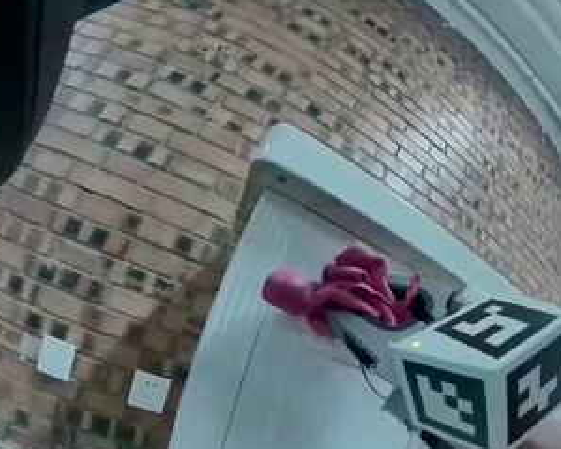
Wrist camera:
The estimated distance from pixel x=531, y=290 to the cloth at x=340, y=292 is 1.426 m.
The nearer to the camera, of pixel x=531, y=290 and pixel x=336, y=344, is pixel x=336, y=344.
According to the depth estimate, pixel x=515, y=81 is 1.492 m from the camera.
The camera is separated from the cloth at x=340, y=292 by 0.229 m.
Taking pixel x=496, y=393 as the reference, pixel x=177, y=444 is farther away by 0.134 m.
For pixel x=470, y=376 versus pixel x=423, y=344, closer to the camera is pixel x=470, y=376.
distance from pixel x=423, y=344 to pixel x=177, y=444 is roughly 0.244 m
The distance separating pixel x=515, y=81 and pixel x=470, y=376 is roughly 2.231 m.
